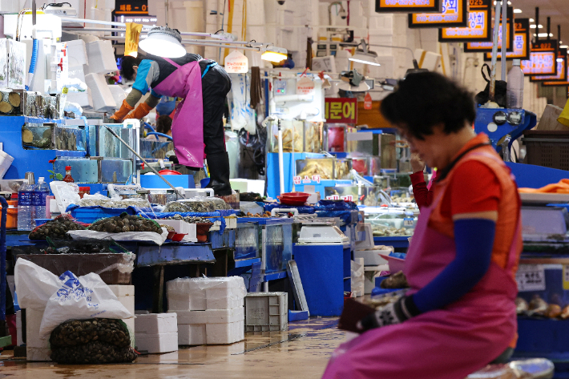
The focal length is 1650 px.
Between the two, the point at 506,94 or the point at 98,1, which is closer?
the point at 506,94

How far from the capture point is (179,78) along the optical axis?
58.2ft

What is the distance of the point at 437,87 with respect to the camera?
4.74 m

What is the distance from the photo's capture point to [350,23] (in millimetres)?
50062

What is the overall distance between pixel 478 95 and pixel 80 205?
336 centimetres

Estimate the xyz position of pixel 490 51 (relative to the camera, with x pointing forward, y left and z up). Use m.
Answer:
(42.44, -5.29, 3.55)

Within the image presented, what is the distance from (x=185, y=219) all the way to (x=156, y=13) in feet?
78.7

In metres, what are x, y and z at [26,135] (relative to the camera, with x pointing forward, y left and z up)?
(16.36, 2.56, 0.53)

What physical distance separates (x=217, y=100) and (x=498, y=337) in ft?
44.8

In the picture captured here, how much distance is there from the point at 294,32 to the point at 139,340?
96.6ft

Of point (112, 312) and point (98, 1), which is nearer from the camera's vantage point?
point (112, 312)

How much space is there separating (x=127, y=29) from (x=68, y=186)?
6.96 meters

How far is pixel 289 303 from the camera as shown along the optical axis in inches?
717

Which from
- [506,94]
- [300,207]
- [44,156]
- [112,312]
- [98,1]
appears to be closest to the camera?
[112,312]

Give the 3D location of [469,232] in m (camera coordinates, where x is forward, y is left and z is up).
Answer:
(4.41, -0.49, -0.12)

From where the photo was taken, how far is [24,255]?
1173 cm

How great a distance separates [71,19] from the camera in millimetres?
20469

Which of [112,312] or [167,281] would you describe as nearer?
[112,312]

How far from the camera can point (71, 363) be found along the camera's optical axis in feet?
37.3

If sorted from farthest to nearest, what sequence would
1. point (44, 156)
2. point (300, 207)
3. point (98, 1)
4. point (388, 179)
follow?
point (388, 179)
point (98, 1)
point (300, 207)
point (44, 156)

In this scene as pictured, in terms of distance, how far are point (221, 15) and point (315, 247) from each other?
58.0 ft

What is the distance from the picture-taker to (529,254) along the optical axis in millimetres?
6430

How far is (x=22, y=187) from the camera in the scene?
14.4 meters
